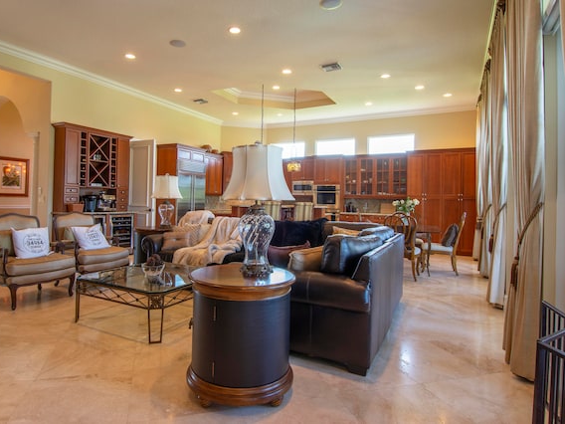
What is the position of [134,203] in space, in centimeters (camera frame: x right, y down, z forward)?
(-305, -18, 724)

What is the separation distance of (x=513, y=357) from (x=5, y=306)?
4419mm

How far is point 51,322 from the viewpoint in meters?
3.05

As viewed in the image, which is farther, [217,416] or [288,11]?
[288,11]

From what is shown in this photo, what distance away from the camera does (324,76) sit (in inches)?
243

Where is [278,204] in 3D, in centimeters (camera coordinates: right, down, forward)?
(-11, -17, 813)

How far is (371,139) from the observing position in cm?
897

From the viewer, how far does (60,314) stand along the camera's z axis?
3289 millimetres

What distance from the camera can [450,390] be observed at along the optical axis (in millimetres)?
2160

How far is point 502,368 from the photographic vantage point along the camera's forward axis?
2466mm

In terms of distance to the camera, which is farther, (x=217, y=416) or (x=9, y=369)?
(x=9, y=369)

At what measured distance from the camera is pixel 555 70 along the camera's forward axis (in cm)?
233

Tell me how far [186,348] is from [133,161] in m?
5.53

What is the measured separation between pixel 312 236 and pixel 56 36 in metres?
4.44

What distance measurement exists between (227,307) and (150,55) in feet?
16.1

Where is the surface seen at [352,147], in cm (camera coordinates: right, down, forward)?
(179, -164, 915)

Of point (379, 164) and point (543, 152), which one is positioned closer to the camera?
point (543, 152)

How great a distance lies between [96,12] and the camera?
4128 millimetres

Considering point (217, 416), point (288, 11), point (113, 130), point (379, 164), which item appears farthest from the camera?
point (379, 164)

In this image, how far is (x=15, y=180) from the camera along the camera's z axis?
8944 millimetres

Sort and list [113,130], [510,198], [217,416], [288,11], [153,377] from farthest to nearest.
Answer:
[113,130] → [288,11] → [510,198] → [153,377] → [217,416]

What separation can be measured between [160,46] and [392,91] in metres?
4.31

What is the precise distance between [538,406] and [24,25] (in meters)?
6.18
